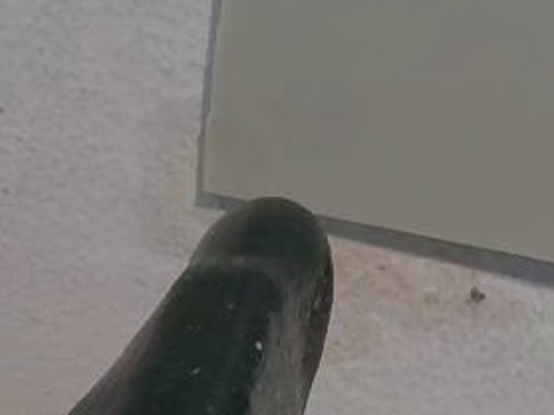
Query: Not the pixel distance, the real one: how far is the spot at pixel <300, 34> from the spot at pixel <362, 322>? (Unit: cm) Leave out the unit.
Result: 9.5
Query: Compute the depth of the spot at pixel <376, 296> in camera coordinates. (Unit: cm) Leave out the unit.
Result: 25.7
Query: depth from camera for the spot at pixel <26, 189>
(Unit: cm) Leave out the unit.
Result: 28.0
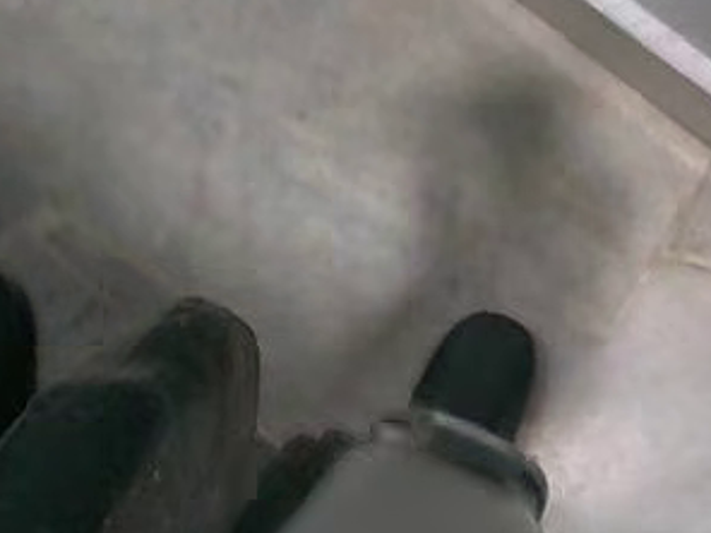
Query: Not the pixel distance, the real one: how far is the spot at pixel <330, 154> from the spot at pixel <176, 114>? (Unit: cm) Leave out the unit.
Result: 10.0
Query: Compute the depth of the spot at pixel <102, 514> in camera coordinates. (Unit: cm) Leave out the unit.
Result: 6.7
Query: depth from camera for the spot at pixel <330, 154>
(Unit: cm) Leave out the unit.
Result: 62.5
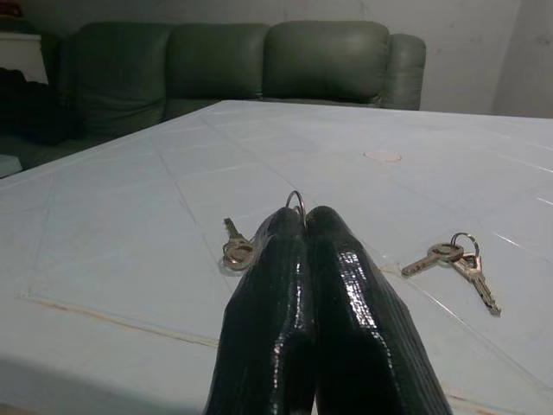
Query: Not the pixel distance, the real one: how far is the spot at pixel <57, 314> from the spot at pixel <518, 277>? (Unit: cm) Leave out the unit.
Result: 28.4
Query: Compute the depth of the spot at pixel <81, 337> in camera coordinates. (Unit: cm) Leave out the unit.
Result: 18.0
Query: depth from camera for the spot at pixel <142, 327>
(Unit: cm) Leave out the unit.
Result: 18.8
